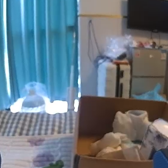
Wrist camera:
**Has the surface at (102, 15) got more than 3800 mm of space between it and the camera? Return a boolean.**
false

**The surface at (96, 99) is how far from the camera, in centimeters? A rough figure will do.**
40

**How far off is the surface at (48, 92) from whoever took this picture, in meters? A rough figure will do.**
2.24

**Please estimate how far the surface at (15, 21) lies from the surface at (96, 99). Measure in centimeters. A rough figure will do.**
198

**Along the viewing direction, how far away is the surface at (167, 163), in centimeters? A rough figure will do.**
9

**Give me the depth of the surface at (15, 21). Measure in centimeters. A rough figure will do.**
201

